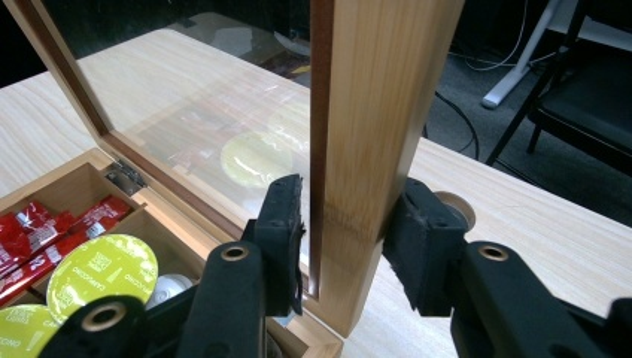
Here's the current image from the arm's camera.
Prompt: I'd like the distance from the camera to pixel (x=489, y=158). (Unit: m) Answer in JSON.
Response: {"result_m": 1.006}

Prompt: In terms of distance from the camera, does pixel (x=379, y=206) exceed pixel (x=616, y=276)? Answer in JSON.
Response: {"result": false}

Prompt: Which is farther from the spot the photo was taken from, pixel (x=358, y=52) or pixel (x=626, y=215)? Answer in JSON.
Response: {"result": "pixel (x=626, y=215)"}

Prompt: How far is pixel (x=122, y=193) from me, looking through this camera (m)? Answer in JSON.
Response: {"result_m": 0.222}

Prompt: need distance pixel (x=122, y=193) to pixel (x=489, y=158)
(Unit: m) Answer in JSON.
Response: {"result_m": 1.037}

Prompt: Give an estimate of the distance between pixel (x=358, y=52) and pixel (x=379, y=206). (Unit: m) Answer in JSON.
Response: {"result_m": 0.038}

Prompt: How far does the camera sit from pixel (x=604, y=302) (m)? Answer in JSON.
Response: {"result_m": 0.249}

